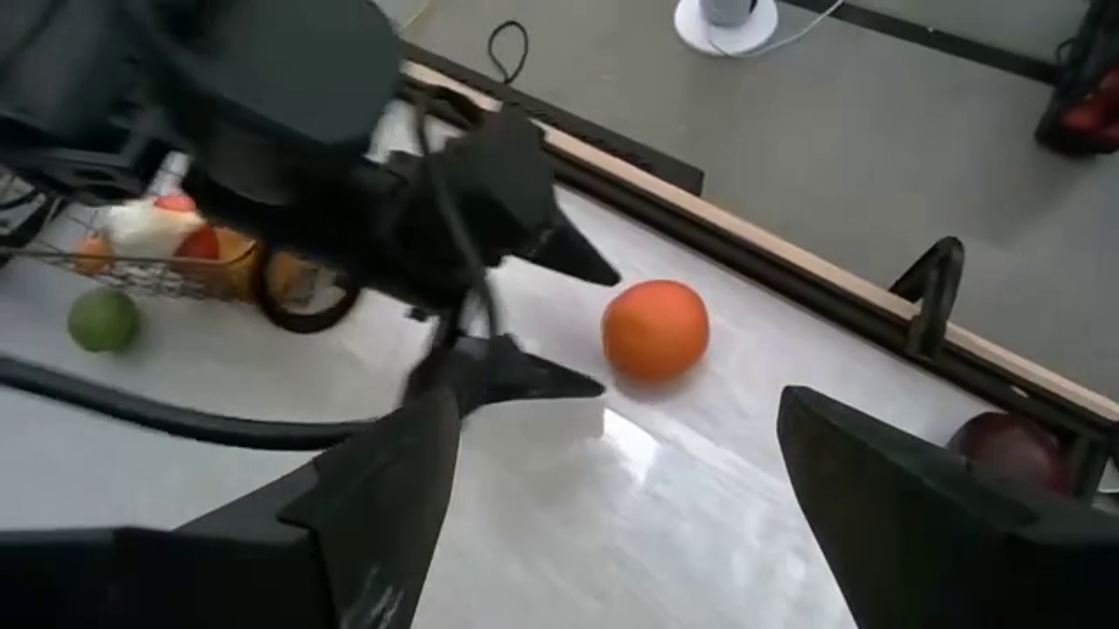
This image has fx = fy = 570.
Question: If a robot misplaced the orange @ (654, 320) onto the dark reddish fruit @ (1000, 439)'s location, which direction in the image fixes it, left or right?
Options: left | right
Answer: left

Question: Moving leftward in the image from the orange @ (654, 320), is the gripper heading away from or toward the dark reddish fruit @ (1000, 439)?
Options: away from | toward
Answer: away from

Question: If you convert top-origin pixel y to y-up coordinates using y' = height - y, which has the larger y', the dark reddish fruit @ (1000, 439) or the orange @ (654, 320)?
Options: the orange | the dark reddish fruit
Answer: the orange

